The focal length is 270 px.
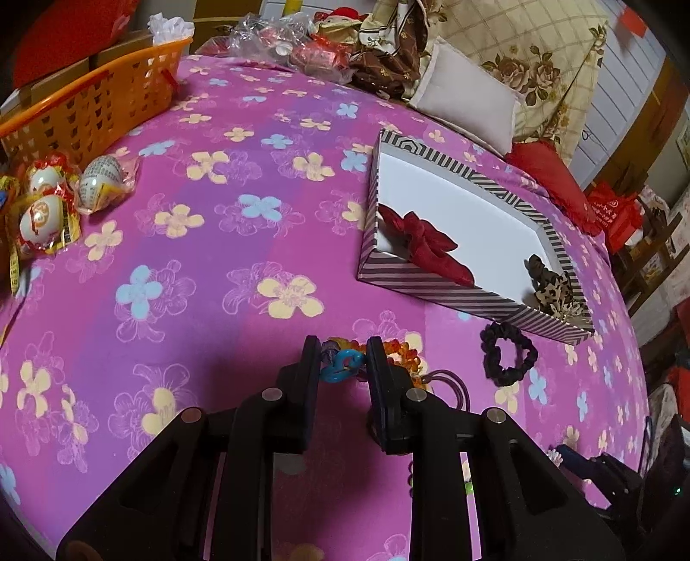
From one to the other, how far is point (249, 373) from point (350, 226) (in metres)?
0.153

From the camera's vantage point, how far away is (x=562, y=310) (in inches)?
9.69

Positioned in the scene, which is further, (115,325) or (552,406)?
(552,406)

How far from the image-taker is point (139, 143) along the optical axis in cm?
22.6

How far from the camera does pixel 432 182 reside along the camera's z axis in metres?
0.327

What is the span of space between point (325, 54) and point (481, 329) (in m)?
0.813

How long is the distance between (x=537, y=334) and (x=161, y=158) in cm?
45.6

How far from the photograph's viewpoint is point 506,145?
0.709m

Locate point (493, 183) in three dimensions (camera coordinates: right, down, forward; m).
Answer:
(0.228, -0.148, 0.333)

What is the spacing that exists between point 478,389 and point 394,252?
137 mm

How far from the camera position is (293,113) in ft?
1.147

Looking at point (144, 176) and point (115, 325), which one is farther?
point (144, 176)

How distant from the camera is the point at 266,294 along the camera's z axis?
0.575 ft

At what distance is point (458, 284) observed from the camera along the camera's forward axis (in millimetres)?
168

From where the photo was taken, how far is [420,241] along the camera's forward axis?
16.4 centimetres

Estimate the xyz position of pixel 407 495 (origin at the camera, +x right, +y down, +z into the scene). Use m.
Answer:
(0.041, 0.133, 0.122)

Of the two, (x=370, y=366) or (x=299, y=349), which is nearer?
(x=370, y=366)
